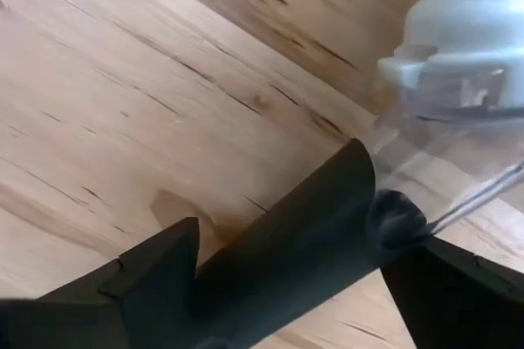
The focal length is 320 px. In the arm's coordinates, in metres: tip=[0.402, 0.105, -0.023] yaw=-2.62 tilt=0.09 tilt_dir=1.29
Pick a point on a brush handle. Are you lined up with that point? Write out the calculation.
Brush handle: pixel (285, 233)
Where the gripper would land: (292, 229)
Offset right in the image ≈ -0.003 m
Offset up in the image ≈ 0.010 m
Image right, in the arm's axes = (cos(yaw), sin(yaw)) = (cos(-2.62), sin(-2.62)) = (-0.867, -0.498)
Image up, in the arm's axes = (-sin(yaw), cos(yaw)) = (0.498, -0.867)
Move = offset right * image right + offset up * image up = -0.003 * (-0.867, -0.498) + 0.010 * (0.498, -0.867) = (0.008, -0.007) m
Goal = tip + move = (0.402, 0.105) + (0.008, -0.007) = (0.410, 0.098) m
Length of the move = sqrt(0.008^2 + (-0.007)^2) = 0.011 m
Lined up (within 0.02 m)? 0.011 < 0.02, so yes
